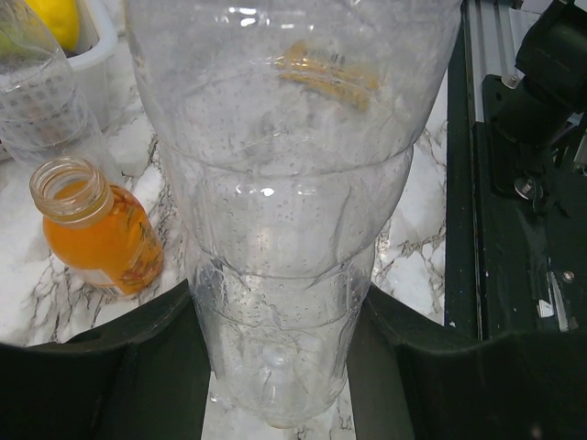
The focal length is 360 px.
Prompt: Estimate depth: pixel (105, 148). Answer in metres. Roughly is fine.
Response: Roughly 0.31 m

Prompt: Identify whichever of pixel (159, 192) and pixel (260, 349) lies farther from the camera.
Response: Pixel (159, 192)

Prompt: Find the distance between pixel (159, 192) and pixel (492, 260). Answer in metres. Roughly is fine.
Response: Roughly 0.32 m

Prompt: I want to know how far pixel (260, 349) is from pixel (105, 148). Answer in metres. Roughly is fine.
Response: Roughly 0.28 m

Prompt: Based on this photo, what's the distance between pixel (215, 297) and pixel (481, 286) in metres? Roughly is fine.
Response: Roughly 0.31 m

